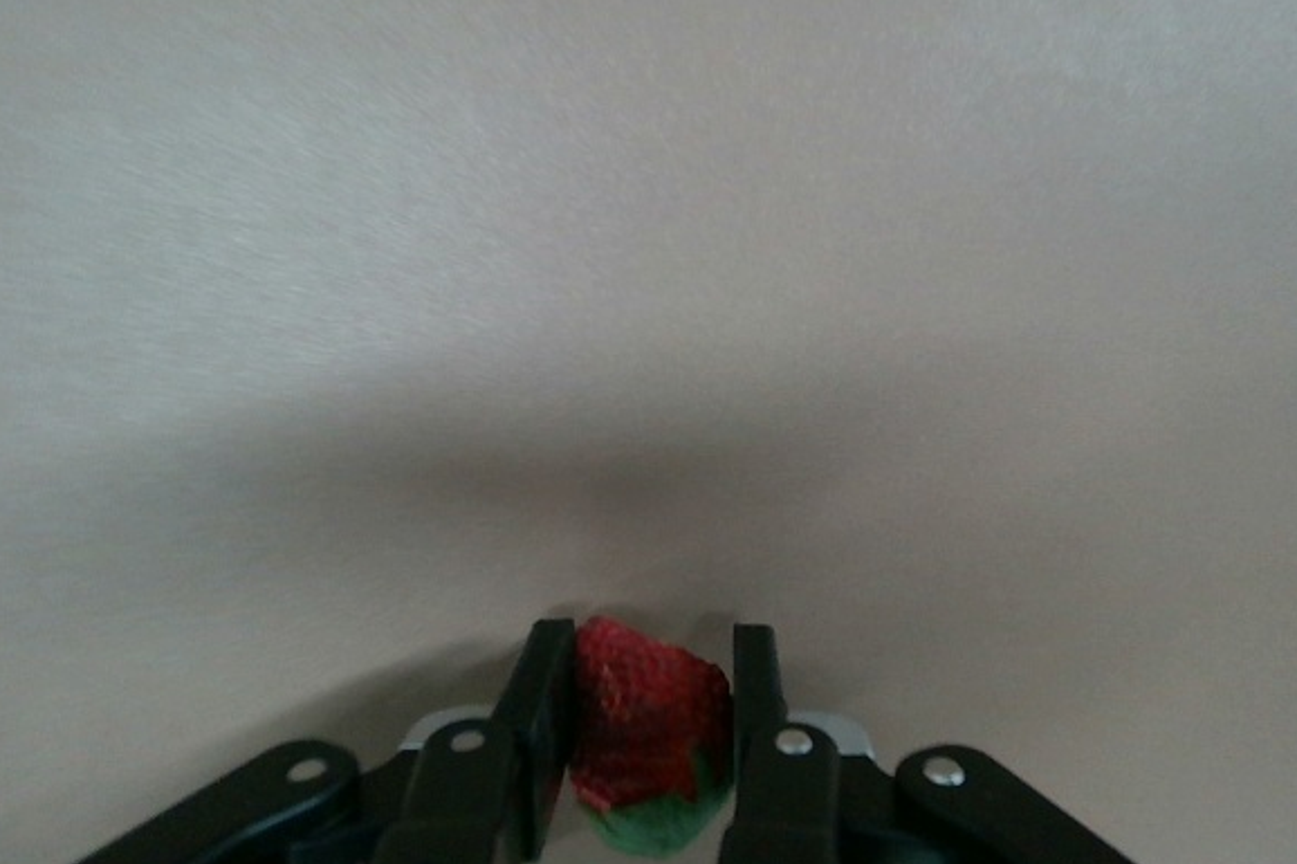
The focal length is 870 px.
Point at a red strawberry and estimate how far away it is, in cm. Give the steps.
Position in the image: (656, 705)
Edge pixels: (648, 800), (656, 641)
Apparent size = √((656 − 648)² + (800 − 641)²) = 159 px
Physical size ≈ 2.5 cm
Depth = focal length × physical size ÷ apparent size = 870 × 2.5 ÷ 159 = 13.7 cm
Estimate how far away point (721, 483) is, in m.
0.174
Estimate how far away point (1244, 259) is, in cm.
21.1
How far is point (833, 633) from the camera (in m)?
0.181
